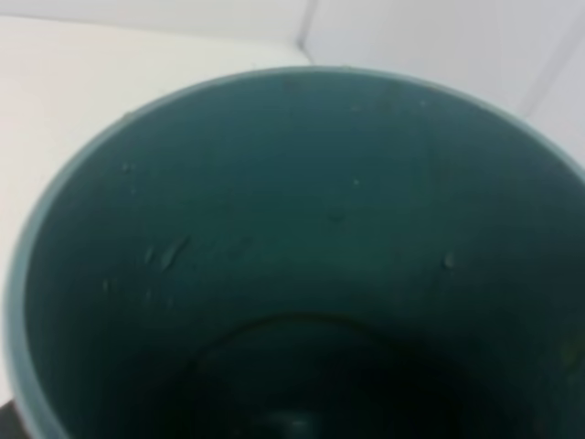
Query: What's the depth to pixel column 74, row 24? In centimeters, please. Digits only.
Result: 80.4
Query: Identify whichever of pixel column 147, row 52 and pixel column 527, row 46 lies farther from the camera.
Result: pixel column 147, row 52
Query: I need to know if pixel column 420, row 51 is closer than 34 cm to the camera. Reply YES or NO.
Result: NO.
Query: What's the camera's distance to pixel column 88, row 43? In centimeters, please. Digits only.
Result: 76.8
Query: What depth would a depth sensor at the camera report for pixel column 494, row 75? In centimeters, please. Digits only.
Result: 42.6
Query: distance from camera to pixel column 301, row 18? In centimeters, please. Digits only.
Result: 75.4
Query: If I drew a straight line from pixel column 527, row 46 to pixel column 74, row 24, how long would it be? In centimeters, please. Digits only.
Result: 65.0
